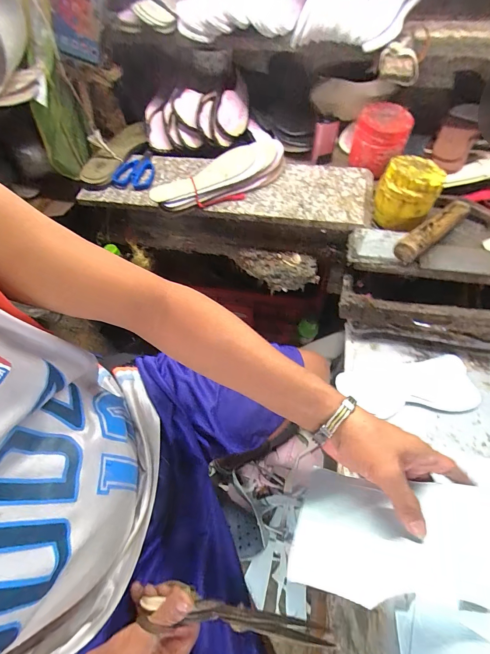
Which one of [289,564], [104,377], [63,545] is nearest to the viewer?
[63,545]

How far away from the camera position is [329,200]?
0.606 m

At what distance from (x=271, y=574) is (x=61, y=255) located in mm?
920

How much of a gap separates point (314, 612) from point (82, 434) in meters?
0.406

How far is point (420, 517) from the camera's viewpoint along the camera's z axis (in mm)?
311

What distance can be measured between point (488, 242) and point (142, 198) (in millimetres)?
635

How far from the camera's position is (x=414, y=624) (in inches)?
16.80

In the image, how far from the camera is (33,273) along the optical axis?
25.9 centimetres

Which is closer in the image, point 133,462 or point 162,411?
point 133,462

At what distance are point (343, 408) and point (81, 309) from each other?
27.4cm

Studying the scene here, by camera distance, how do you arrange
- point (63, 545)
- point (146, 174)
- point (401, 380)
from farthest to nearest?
point (146, 174) → point (401, 380) → point (63, 545)

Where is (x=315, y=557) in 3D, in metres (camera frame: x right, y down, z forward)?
(0.072, 0.236, 0.335)

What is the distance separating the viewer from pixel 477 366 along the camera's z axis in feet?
2.008

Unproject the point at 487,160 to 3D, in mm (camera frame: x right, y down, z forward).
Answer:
(461, -316, 621)

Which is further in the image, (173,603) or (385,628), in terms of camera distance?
(385,628)

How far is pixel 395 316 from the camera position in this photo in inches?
23.54

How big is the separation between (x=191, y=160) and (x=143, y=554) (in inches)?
28.09

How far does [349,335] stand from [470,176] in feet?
1.196

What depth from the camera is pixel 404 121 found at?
0.605 metres

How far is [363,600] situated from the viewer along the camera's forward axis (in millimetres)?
294

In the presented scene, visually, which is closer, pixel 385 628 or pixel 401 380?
pixel 385 628

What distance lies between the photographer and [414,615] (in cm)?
43.0

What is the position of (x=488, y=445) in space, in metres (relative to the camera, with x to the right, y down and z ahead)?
(0.403, 0.195, 0.538)
